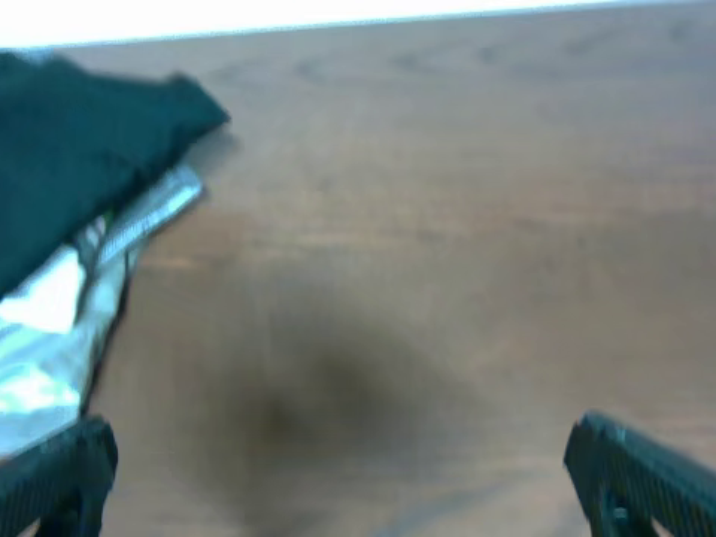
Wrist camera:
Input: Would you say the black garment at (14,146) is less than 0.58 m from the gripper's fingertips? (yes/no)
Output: yes
